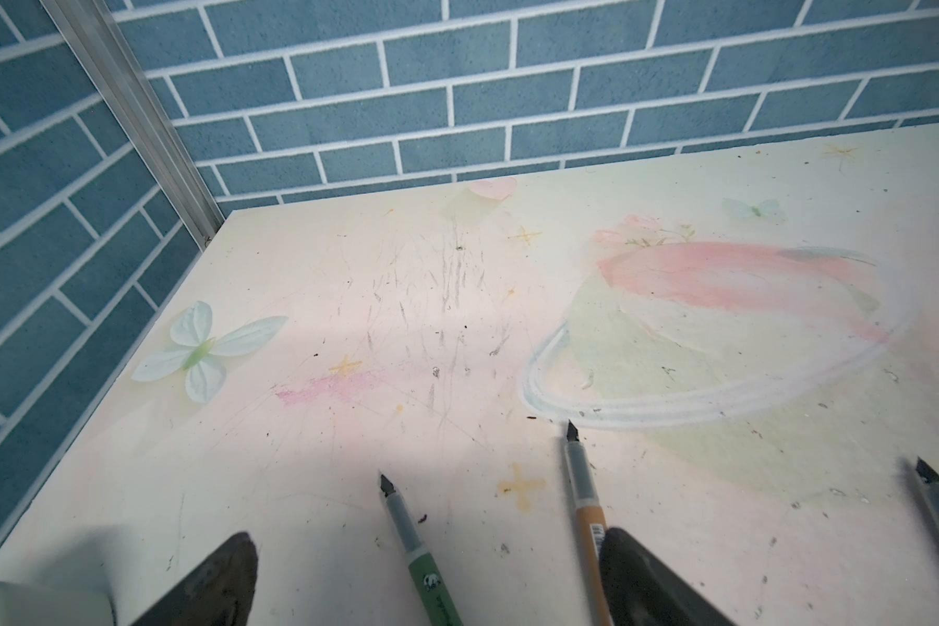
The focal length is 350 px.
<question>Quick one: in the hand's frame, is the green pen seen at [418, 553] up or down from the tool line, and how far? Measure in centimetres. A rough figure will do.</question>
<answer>It's 6 centimetres down.</answer>
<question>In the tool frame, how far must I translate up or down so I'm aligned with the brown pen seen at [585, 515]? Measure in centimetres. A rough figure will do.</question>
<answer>The gripper should go 5 centimetres down.</answer>
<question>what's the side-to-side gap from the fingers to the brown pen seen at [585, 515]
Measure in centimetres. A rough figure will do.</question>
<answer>Best guess: 8 centimetres to the right.</answer>
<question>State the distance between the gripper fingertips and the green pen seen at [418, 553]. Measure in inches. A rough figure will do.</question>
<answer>3 inches from the fingertips.</answer>
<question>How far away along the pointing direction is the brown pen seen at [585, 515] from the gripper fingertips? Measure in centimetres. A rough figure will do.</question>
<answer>Around 5 centimetres to go.</answer>
